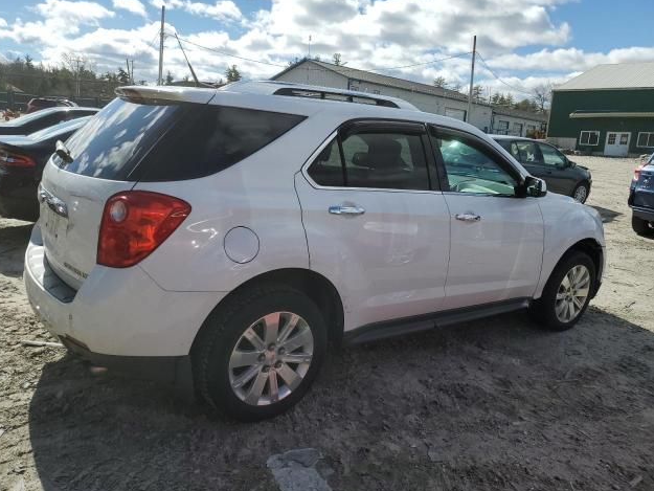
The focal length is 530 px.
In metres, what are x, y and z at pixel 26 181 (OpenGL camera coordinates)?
(-3.19, 0.68, -5.58)

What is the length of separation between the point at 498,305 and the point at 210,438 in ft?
7.86

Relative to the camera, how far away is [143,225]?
7.84 feet

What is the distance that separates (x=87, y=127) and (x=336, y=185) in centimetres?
159

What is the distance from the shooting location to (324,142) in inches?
117

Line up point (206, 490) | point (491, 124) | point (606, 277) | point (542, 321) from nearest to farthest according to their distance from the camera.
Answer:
1. point (206, 490)
2. point (542, 321)
3. point (606, 277)
4. point (491, 124)

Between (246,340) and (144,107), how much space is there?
135 centimetres

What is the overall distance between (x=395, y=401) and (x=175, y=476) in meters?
1.41

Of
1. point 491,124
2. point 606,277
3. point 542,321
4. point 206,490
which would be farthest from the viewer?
point 491,124

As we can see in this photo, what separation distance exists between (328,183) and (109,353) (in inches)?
56.0

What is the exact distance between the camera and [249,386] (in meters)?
2.81

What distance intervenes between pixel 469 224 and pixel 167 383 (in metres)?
2.17

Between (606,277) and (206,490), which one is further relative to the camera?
(606,277)

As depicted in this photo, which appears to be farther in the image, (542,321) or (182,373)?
(542,321)

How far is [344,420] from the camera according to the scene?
3031mm

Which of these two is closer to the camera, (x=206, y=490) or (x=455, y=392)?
(x=206, y=490)

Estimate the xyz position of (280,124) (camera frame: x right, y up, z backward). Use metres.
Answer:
(-0.25, 0.66, -2.87)

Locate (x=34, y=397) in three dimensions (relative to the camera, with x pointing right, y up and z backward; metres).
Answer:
(-1.67, -0.87, -2.99)

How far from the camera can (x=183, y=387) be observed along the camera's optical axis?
8.55 feet

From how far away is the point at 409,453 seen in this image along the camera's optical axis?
2.76 m

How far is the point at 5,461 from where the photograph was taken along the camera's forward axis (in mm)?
2459

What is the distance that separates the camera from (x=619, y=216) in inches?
476

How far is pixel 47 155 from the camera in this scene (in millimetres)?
5633
